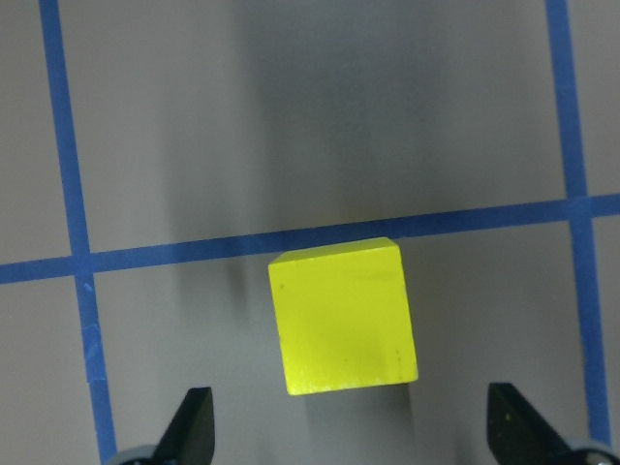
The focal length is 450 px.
Q: What is the distance between the camera and the surface at (589, 140)? Answer in a sentence.
A: The depth is 0.205 m.
Q: I want to know how far the surface at (387, 399) is from the camera. Tell me briefly.
A: Looks like 0.215 m.
Q: how far between the surface at (81, 312) and the surface at (589, 140)
Tell me briefly.
A: Just about 0.256 m.
Q: Does the surface at (583, 288) fall at a range of less than 0.1 m from the camera?
A: Nope
